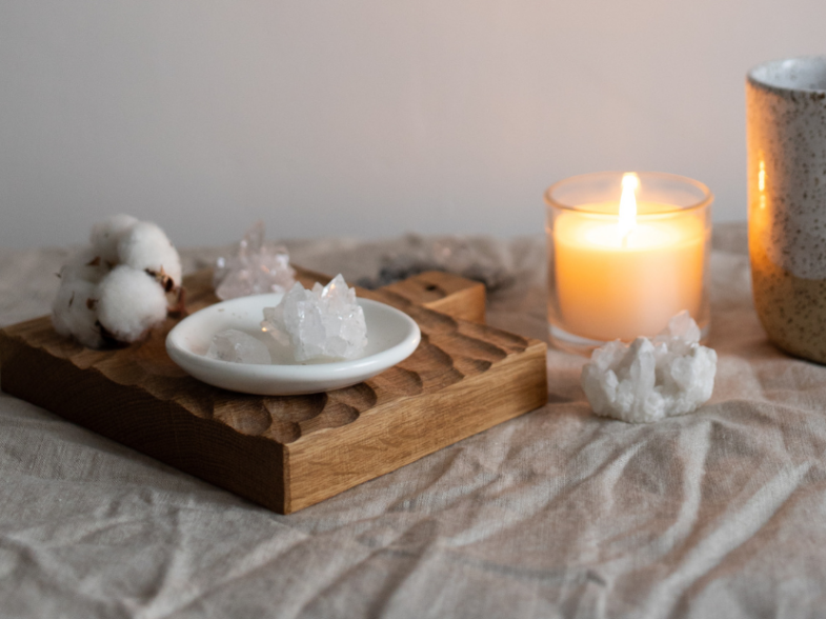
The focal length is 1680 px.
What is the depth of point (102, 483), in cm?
64.1
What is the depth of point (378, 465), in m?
0.644
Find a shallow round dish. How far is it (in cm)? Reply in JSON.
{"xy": [284, 373], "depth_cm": 63.3}
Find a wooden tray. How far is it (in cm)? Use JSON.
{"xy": [288, 427], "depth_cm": 62.7}
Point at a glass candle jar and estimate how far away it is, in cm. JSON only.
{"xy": [626, 255], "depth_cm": 75.4}
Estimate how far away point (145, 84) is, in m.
1.015
